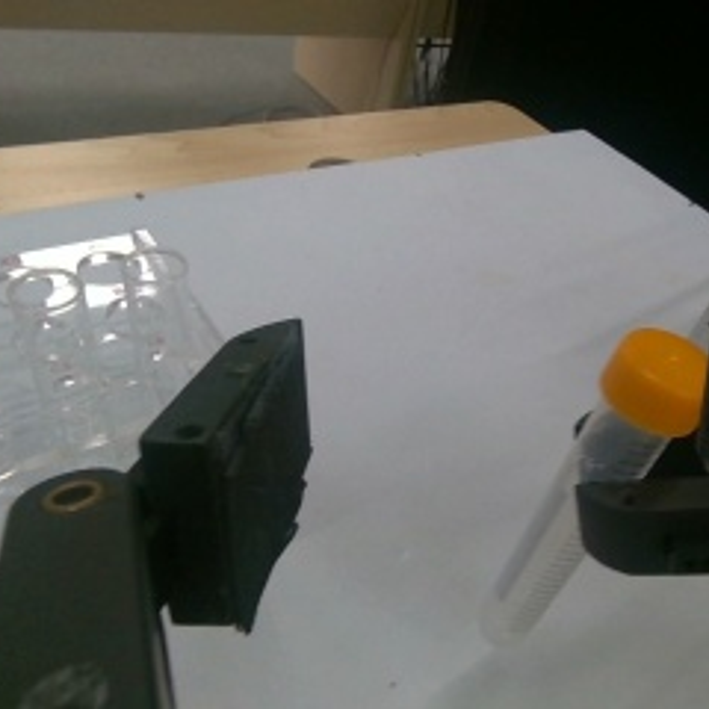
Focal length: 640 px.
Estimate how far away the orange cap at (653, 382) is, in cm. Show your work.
Real size ≈ 2.1 cm
Opposite edges: (642, 427), (666, 332)
Size in the image = √((666 - 642)² + (427 - 332)²) = 98 px
Distance = focal length × real size / size in the image = 640 × 2.1 / 98 = 13.7 cm
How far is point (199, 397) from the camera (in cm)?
7.9
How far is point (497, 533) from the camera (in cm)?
25.2
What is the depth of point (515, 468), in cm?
27.8
